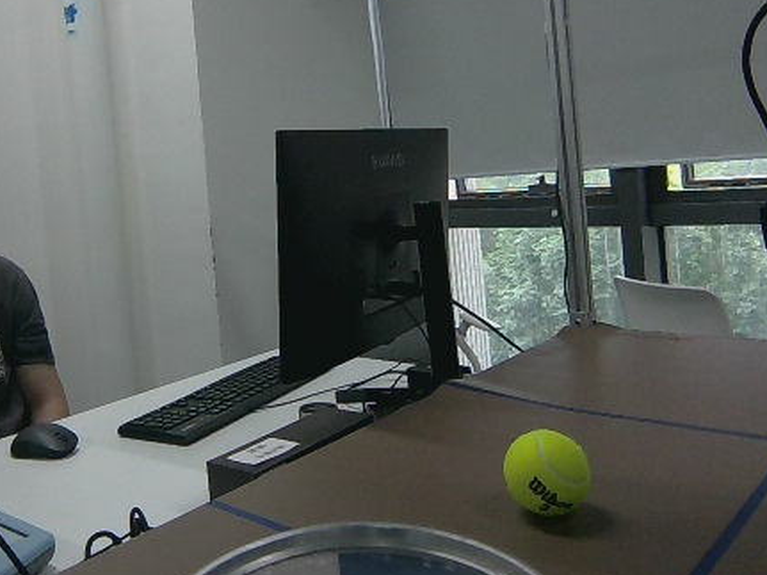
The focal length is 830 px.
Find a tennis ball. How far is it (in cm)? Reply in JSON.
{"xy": [545, 461], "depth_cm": 66.0}
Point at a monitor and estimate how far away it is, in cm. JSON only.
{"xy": [363, 194], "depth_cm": 117.3}
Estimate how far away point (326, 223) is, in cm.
108.5
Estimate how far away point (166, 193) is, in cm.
256.3
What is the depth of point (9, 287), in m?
1.631
